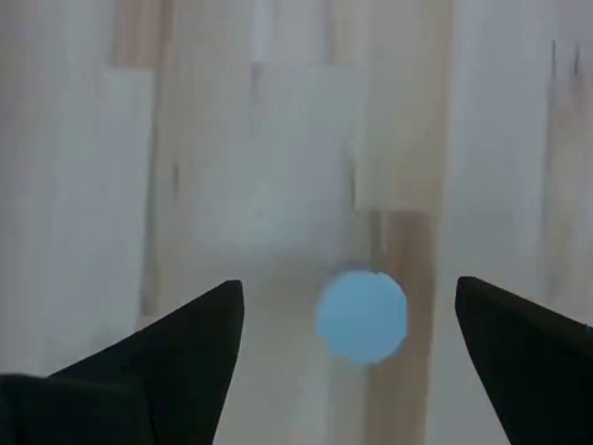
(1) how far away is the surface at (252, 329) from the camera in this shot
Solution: Somewhere near 0.179 meters.
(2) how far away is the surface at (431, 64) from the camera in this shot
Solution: Somewhere near 0.175 meters.
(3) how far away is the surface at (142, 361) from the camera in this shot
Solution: Somewhere near 0.064 meters.
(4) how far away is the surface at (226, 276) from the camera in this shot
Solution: Somewhere near 0.180 meters.
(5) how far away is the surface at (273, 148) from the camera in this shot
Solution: Somewhere near 0.179 meters.
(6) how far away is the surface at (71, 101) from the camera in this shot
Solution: Somewhere near 0.187 meters.
